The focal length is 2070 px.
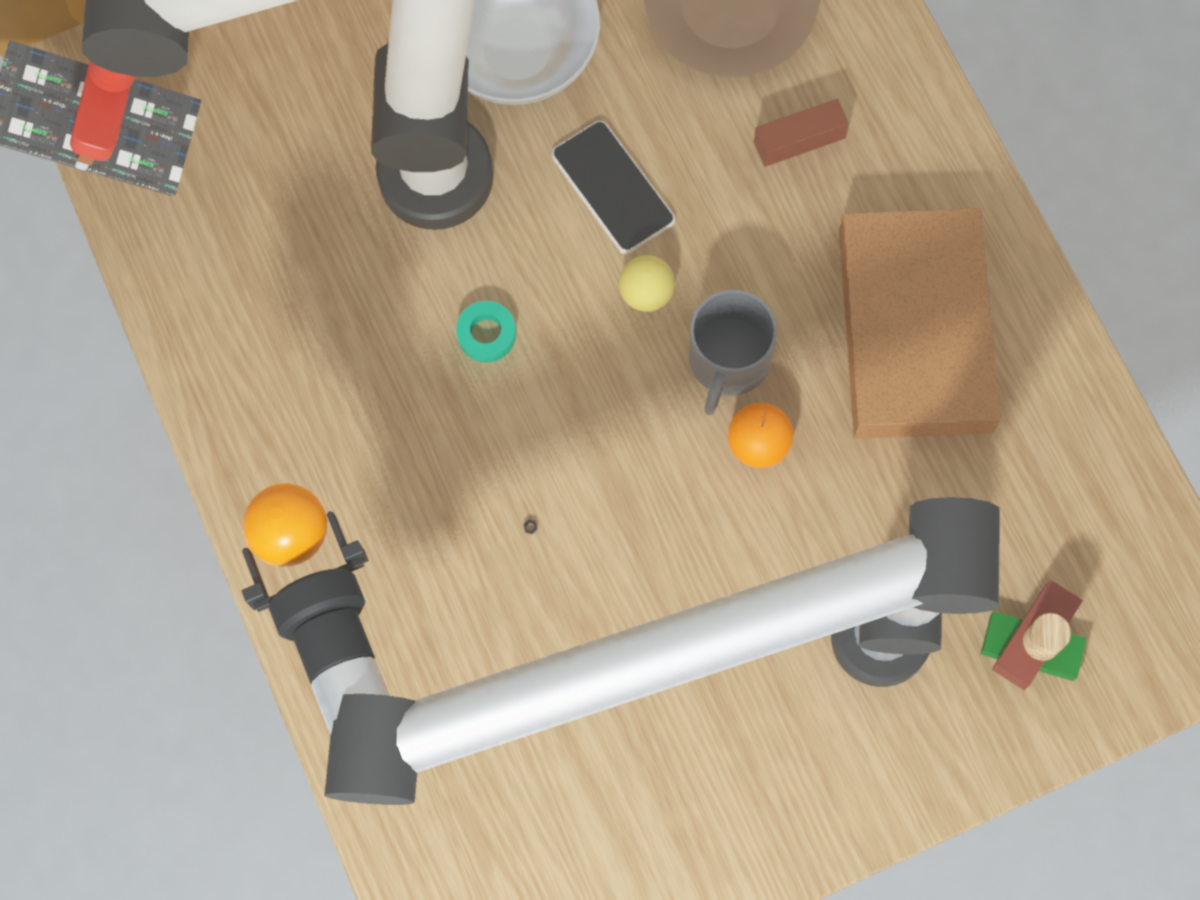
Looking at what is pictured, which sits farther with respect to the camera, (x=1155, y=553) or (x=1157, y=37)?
(x=1157, y=37)

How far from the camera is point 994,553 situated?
1.654 metres

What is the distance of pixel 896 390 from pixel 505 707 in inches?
23.44

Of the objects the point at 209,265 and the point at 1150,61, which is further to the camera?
the point at 1150,61

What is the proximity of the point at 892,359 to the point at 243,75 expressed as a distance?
75.1cm

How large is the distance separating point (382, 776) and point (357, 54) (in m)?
0.886

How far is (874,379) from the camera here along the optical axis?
2041 millimetres

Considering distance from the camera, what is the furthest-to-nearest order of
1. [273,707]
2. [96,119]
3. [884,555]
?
[273,707]
[96,119]
[884,555]

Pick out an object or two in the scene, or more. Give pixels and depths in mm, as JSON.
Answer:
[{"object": "ball", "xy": [646, 283], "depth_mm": 2065}, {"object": "phone", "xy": [613, 187], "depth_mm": 2145}]

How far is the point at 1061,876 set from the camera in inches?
113.40

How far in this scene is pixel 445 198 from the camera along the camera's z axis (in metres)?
2.116

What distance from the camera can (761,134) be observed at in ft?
6.981

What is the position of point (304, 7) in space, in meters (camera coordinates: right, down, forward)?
(-0.317, -0.474, 2.218)

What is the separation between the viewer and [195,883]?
2.897 metres

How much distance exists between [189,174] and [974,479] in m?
0.870

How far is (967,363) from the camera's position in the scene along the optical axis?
2.044 meters

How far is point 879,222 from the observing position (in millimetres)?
2087

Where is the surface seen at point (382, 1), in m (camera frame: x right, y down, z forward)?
(-0.233, -0.481, 2.219)
